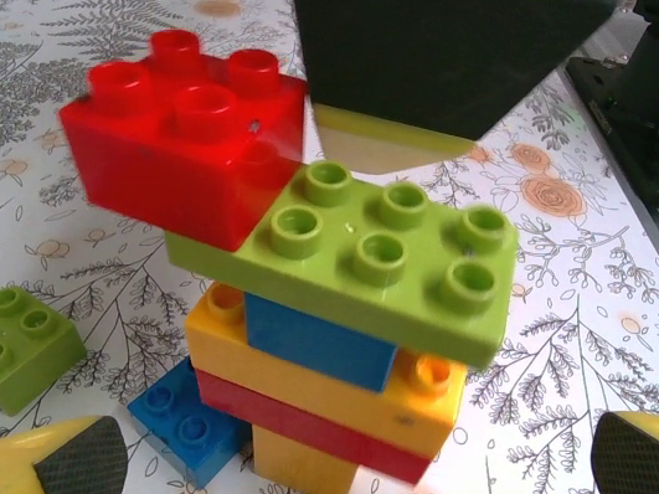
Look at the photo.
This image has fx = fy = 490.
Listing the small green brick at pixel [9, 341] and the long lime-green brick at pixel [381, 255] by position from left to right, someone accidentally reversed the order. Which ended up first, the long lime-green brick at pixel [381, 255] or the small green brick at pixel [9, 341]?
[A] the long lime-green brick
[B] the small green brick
A

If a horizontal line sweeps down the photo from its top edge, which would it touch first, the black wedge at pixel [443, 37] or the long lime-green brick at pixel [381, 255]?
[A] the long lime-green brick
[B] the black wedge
B

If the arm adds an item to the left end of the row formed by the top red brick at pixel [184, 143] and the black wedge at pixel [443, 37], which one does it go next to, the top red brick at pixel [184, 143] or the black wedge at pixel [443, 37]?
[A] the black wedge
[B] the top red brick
B

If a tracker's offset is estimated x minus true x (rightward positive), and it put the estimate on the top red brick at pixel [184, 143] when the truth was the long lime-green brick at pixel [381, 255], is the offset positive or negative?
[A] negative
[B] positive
A

